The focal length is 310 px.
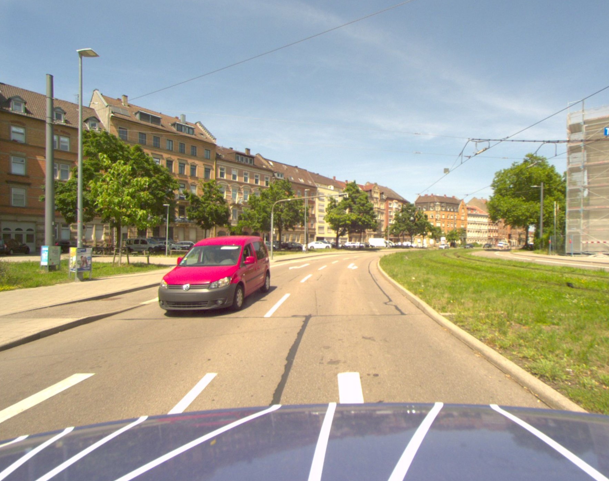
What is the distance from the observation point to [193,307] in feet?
22.9

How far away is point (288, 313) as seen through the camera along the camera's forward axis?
7695 millimetres

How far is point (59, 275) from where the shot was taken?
15.3m

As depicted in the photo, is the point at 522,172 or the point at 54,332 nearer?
the point at 54,332

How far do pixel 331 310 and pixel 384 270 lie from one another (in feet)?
29.4

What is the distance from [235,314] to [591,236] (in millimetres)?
34806

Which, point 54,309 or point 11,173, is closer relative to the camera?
point 54,309

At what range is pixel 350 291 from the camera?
34.7ft

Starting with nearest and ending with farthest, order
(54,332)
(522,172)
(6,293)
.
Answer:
(54,332), (6,293), (522,172)

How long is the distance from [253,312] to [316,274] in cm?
881

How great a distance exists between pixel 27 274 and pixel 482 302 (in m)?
18.4

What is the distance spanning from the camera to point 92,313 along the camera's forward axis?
8.34 m

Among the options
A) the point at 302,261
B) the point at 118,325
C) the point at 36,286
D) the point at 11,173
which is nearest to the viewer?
the point at 118,325

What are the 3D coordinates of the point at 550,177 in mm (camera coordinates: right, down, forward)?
(40737, -10365, 48466)

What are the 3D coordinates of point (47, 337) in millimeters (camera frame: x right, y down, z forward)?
(-4543, 1738, 6083)

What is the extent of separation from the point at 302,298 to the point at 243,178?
54.7 metres

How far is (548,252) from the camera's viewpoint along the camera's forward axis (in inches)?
1247

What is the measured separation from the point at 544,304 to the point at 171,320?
8589mm

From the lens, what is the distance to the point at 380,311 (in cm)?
748

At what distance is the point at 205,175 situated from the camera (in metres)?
59.0

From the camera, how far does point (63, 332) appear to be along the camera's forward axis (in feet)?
21.0

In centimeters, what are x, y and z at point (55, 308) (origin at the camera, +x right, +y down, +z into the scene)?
(-632, 175, 871)

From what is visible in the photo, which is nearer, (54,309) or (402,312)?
(402,312)
